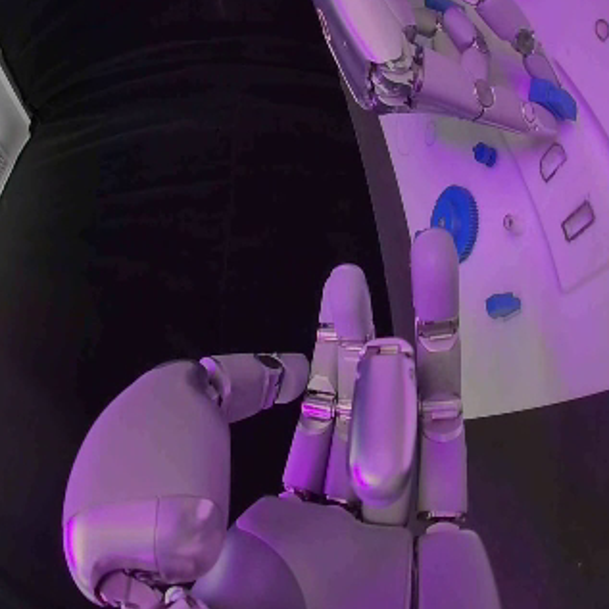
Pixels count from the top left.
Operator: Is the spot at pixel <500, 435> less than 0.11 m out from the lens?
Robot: No
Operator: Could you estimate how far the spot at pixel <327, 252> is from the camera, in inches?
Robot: 31.1 in
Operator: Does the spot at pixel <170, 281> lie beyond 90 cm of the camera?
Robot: No
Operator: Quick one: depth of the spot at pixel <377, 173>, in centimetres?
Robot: 42.7 cm
